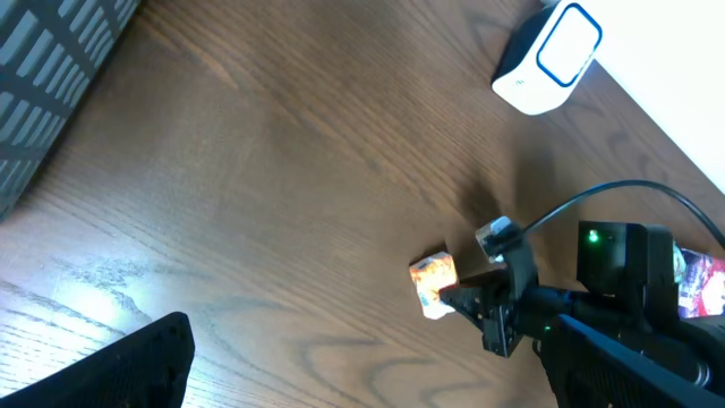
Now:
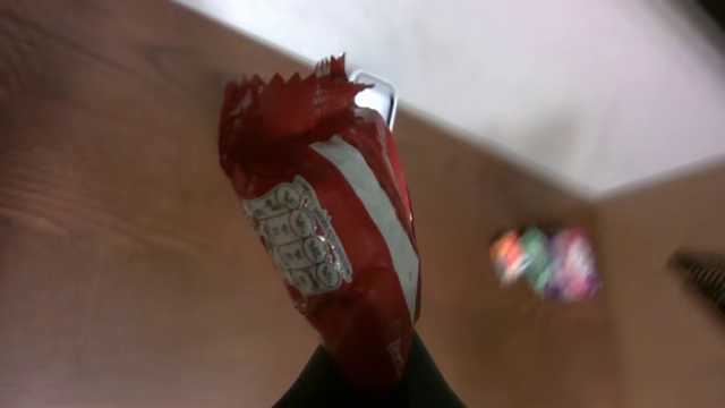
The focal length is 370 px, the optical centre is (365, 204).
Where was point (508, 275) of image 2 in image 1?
hidden
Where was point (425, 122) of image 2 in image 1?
[607, 80]
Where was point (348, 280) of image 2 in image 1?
moved
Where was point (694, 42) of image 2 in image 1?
out of view
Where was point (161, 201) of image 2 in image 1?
[323, 80]
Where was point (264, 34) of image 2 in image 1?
out of view
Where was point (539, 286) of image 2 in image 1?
hidden
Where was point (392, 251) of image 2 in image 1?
moved
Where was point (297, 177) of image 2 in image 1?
moved
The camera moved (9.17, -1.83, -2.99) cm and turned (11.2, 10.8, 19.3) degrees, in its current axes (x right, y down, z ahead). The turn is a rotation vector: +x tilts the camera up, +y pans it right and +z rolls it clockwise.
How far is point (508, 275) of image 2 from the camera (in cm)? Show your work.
Same point in image 1: hidden, so can't triangulate
Depth by eye: about 73.2 cm
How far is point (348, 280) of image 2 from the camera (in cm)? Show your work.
Same point in image 1: it moved, so can't triangulate
Depth by eye: about 6.6 cm
